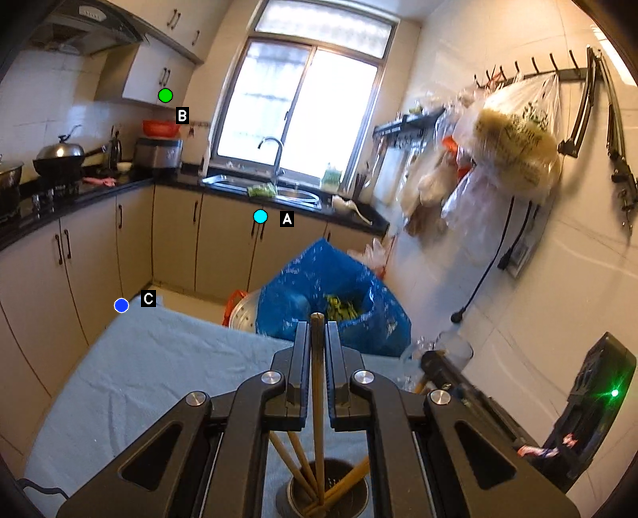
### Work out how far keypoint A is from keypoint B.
about 1.20 m

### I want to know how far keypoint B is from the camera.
about 1.16 m

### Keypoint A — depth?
about 1.31 m

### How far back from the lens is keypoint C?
about 1.09 m

